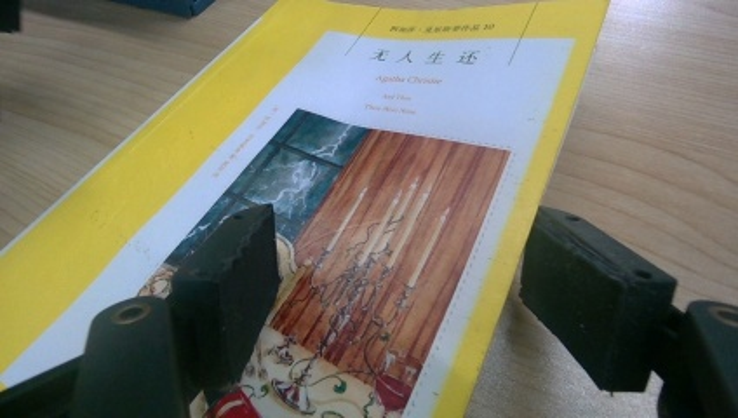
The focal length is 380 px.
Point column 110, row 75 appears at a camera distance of 19.5 cm.
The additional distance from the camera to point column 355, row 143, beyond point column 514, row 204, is 4.2 cm.
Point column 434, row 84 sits 13.0 cm from the camera.
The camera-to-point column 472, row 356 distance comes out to 7.8 cm.
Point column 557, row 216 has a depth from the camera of 8.4 cm.
